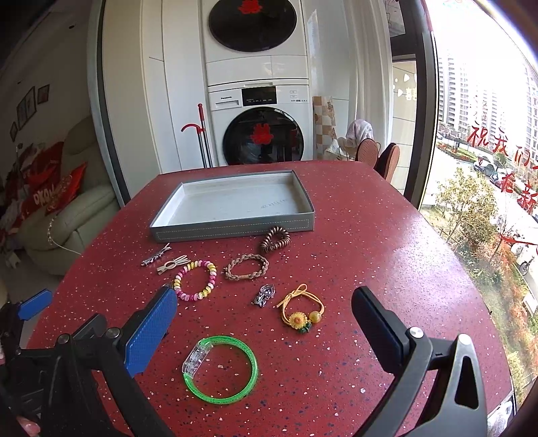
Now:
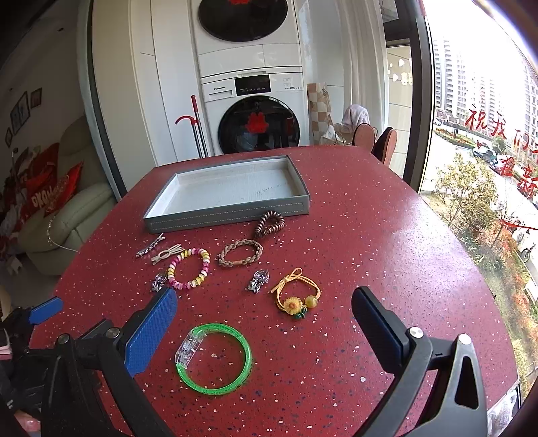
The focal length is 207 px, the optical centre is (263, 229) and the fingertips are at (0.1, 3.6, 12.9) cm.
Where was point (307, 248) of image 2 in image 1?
[312, 265]
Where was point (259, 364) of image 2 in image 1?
[264, 375]
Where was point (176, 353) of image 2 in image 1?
[183, 364]
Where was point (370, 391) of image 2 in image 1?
[370, 402]
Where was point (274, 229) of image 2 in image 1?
[280, 245]
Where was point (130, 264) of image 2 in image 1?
[135, 272]
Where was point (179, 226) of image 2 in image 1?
[185, 237]
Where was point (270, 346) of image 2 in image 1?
[276, 358]
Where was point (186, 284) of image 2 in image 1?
[192, 296]
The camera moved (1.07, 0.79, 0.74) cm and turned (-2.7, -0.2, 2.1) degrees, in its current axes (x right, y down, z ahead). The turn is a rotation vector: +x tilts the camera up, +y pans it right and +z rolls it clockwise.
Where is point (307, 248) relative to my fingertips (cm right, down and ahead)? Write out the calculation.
In image 1: (312, 265)
Lens distortion: small
Without the rotation = (312, 265) rotated by (2.7, 0.2, -2.1) degrees = (314, 253)
Parallax in x = 314 − 307 = 7 px, too small to triangulate
Depth ≈ 27.6 cm
Right of the camera = (x − centre x) × depth ÷ focal length = (307 − 263) × 27.6 ÷ 207 = 5.9 cm
Down from the camera = (y − centre y) × depth ÷ focal length = (248 − 229) × 27.6 ÷ 207 = 2.5 cm
From the fingertips = (right, down, depth) − fingertips = (5.9, 2.5, 27.6) − (0.1, 3.6, 12.9) = (5.8, -1.1, 14.7) cm
Is that point where the fingertips would close? no
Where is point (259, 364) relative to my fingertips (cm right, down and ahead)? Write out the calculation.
In image 1: (264, 375)
Lens distortion: too large to triangulate
Depth ≈ 16.3 cm
Right of the camera ≈ -0.4 cm
Down from the camera ≈ 12.5 cm
From the fingertips = (right, down, depth) − fingertips = (-0.4, 12.5, 16.3) − (0.1, 3.6, 12.9) = (-0.5, 8.9, 3.4) cm
Is that point where the fingertips would close? no
